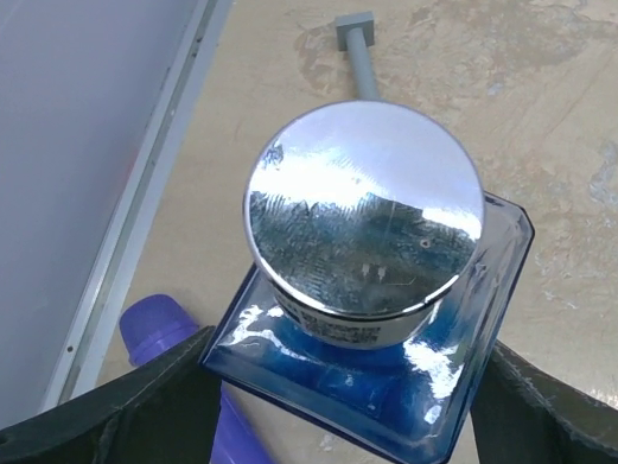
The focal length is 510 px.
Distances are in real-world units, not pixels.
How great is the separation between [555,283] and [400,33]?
25.4 centimetres

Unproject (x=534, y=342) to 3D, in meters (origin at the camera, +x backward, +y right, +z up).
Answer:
(-0.349, 0.163, -0.080)

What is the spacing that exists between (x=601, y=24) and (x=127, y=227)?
17.55 inches

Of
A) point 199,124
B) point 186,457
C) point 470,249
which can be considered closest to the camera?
point 470,249

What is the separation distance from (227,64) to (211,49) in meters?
0.029

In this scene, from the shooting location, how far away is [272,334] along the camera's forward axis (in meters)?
0.121

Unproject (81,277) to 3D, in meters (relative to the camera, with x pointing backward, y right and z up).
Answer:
(-0.437, -0.183, -0.037)

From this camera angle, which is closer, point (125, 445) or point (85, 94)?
point (125, 445)

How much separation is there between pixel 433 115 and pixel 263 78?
0.150 meters

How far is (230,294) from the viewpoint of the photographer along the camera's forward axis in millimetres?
394

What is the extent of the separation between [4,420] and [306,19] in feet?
1.327

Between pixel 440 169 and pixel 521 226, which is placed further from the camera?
pixel 521 226

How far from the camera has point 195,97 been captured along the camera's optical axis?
46.4cm

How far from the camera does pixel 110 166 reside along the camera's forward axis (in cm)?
45.8

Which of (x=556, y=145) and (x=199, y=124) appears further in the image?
(x=199, y=124)

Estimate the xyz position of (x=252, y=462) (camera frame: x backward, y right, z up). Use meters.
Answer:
(-0.324, -0.036, -0.146)

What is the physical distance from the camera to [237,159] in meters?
0.432

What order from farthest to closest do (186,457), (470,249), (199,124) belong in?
(199,124)
(186,457)
(470,249)

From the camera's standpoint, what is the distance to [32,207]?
0.388 m

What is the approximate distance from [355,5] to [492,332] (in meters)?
0.421

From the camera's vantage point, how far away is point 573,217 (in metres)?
0.375

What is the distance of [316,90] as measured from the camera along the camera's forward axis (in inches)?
17.47

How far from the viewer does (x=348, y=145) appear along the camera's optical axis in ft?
0.315
